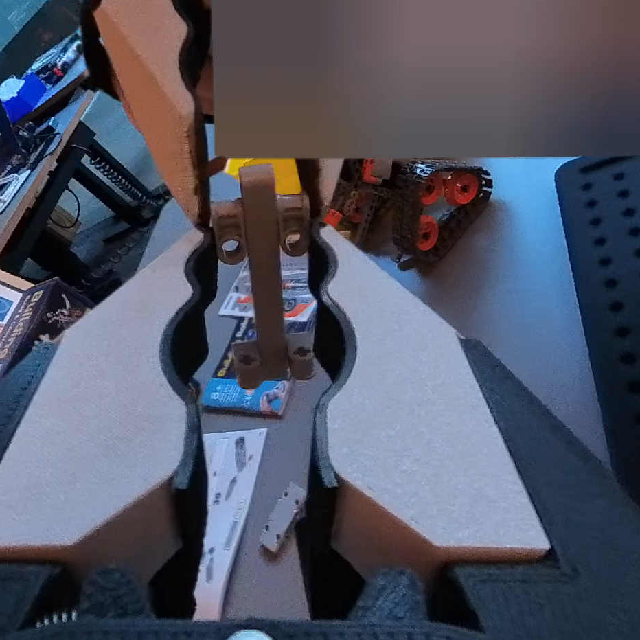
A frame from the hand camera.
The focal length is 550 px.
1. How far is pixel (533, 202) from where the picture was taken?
Roughly 542 mm from the viewpoint.
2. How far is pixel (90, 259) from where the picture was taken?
Roughly 3032 mm from the viewpoint.
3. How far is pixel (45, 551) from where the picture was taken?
Roughly 63 mm from the viewpoint.
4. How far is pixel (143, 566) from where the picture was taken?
Roughly 72 mm from the viewpoint.
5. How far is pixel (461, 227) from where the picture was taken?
Roughly 567 mm from the viewpoint.
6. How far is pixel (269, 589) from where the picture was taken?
Roughly 472 mm from the viewpoint.
